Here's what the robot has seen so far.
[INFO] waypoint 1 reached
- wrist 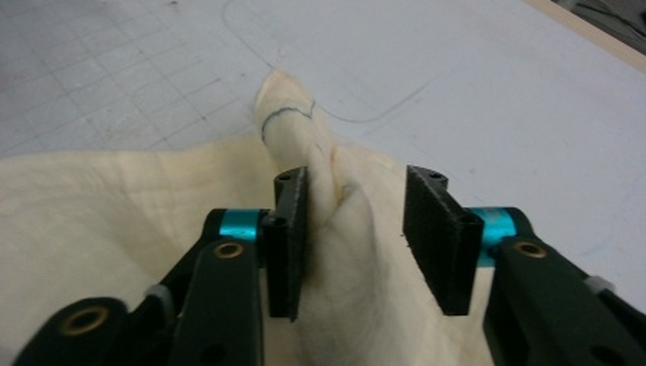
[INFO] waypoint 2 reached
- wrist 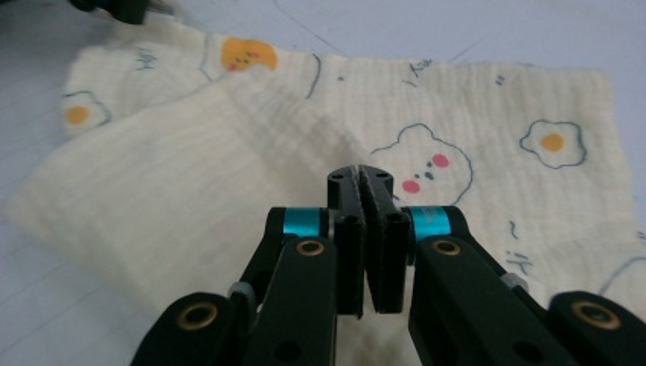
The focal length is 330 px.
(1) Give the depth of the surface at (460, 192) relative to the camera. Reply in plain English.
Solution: From the viewpoint of this photo, the surface at (460, 192) is 15.7cm away.
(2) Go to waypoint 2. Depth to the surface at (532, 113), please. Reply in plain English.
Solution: From the look of it, the surface at (532, 113) is 18.5cm from the camera.
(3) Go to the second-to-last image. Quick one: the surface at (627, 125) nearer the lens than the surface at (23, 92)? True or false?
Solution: false
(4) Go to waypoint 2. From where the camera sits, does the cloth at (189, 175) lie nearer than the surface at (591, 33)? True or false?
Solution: true
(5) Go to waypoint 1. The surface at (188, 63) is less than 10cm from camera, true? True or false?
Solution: false
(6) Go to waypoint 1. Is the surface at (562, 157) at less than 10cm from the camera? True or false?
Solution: false
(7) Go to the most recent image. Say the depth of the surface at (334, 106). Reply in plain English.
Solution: The scene depth at the surface at (334, 106) is 18.7cm.
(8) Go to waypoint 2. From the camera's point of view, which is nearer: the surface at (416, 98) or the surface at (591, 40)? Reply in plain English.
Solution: Comparing how far the surface at (416, 98) and the surface at (591, 40) are from the camera, the nearer is the surface at (416, 98).
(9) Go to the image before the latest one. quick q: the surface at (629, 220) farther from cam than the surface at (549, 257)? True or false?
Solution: true
